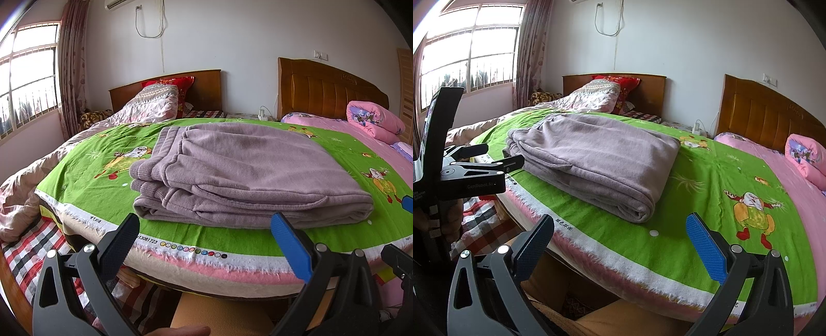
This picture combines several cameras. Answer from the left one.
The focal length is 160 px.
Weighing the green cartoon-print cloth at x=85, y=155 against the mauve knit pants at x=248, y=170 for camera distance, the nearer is the mauve knit pants.
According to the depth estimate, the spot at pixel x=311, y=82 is 115 centimetres from the camera.
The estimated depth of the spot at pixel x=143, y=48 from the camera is 137 centimetres.
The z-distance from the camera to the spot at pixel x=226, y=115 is 156 centimetres.
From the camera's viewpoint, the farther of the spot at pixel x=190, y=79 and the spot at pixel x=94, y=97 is the spot at pixel x=94, y=97.
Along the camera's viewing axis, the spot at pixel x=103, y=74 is 156 centimetres out.
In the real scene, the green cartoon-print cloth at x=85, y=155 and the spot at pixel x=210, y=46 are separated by 159 centimetres, point to point.
